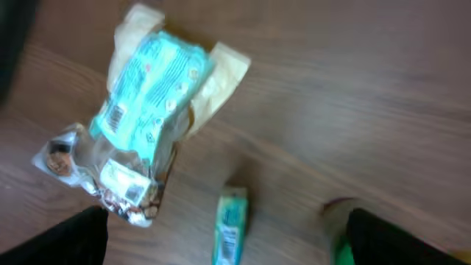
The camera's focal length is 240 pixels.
Prompt: Is the barcode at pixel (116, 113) positioned on the right or on the left of the green packet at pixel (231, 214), as seen in the image?
Response: Left.

Prompt: Would the white label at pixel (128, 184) be too wide to fit between fingers spread 7.2 centimetres apart? Write 1 for yes and 0 for no.
Response: 0

Prompt: Keeping the green packet where it is, which way must the white label be moved to reach it, right or left?
Response: Right.

Prompt: Which is it in the photo: is the green packet up or down from the barcode?
Response: Down.

Prompt: If someone slid the white label over to the barcode, would it travel up or down in the frame?
Response: Up.

